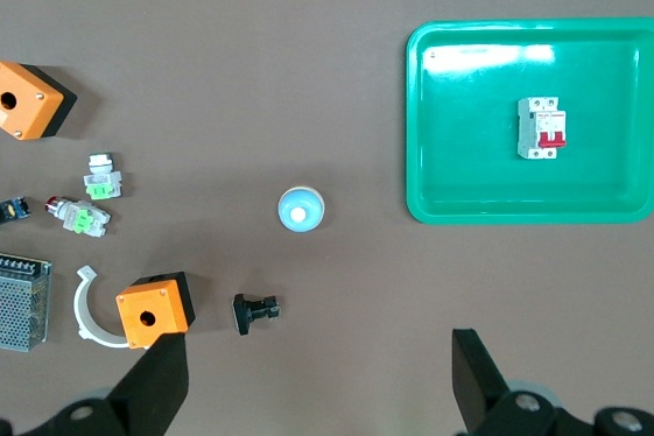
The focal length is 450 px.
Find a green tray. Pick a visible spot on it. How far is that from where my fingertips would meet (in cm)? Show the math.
Where the fingertips would meet: at (319, 338), depth ~ 16.4 cm
Green tray: at (606, 67), depth ~ 59.3 cm
Forward = object depth - fingertip depth = 59.3 - 16.4 = 42.9 cm
Right of the fingertips ~ 35.2 cm
Down from the fingertips ~ -20.2 cm
Distance = sqrt(forward**2 + right**2 + down**2) = sqrt(42.9**2 + 35.2**2 + (-20.2)**2) = 59.1 cm
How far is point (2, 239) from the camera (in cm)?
66.2
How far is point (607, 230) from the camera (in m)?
0.628
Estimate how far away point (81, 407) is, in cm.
10.4
